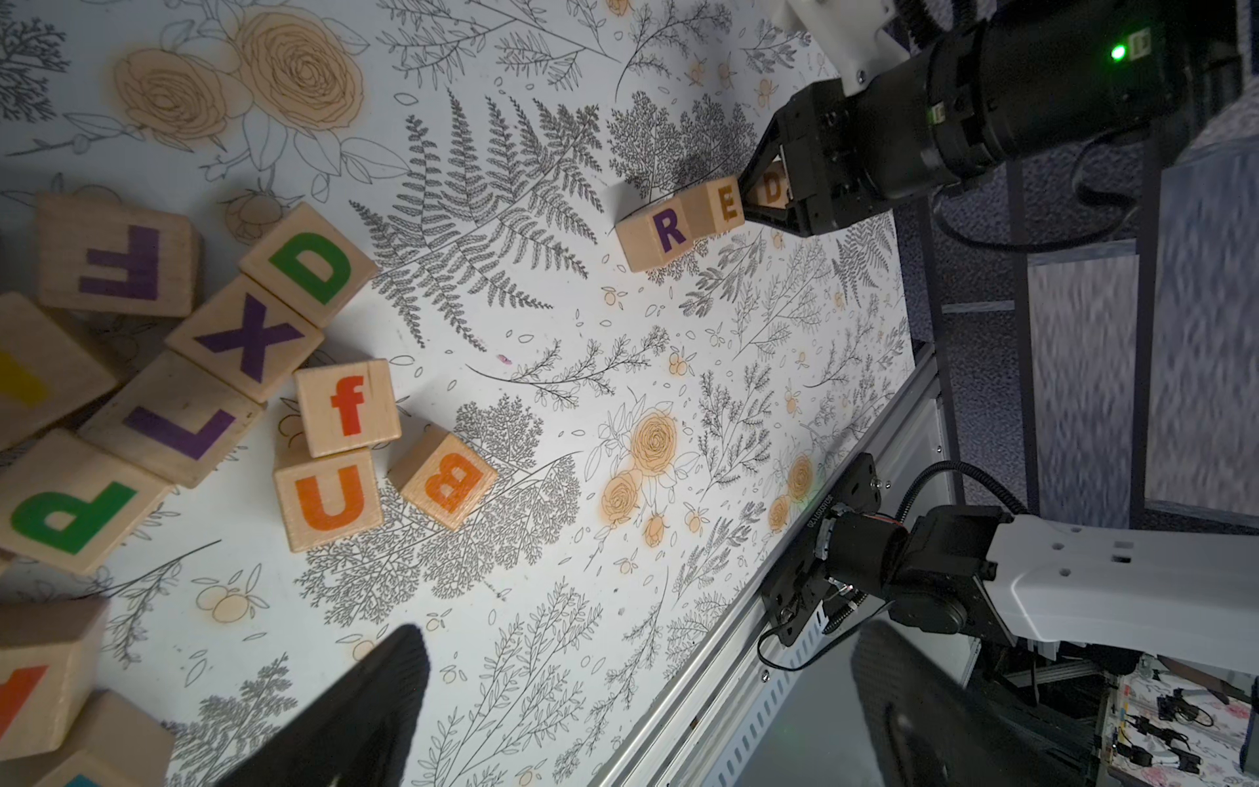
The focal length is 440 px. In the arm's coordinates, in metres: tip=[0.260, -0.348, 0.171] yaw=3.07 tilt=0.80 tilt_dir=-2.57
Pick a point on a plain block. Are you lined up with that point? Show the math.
Plain block: at (246, 337)
Going straight down, the gripper lands at: (455, 512)
Offset right in the picture ≈ -0.066 m
Offset up in the picture ≈ 0.066 m
Picture right, in the arm's axes = (cos(yaw), sin(yaw)) = (cos(3.07), sin(3.07)) = (-0.997, 0.072)
Picture up, in the arm's axes = (-sin(yaw), cos(yaw)) = (-0.072, -0.997)
Move = offset right * picture right + offset up * picture up = -0.066 * (-0.997, 0.072) + 0.066 * (-0.072, -0.997) = (0.061, -0.071) m
New position = tip + move = (0.260, -0.348) + (0.061, -0.071) = (0.321, -0.419) m
Length of the move = sqrt(0.061^2 + (-0.071)^2) = 0.094 m
Lined up (within 0.02 m)? 0.094 >= 0.02, so no
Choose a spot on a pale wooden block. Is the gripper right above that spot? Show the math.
Pale wooden block: at (303, 260)
Going straight down, the gripper lands at: (455, 512)
Offset right in the picture ≈ -0.052 m
Offset up in the picture ≈ 0.092 m
Picture right, in the arm's axes = (cos(yaw), sin(yaw)) = (cos(3.07), sin(3.07)) = (-0.997, 0.072)
Picture up, in the arm's axes = (-sin(yaw), cos(yaw)) = (-0.072, -0.997)
Move = offset right * picture right + offset up * picture up = -0.052 * (-0.997, 0.072) + 0.092 * (-0.072, -0.997) = (0.045, -0.095) m
New position = tip + move = (0.260, -0.348) + (0.045, -0.095) = (0.305, -0.443) m
Length of the move = sqrt(0.045^2 + (-0.095)^2) = 0.105 m
Lined up (within 0.02 m)? 0.105 >= 0.02, so no
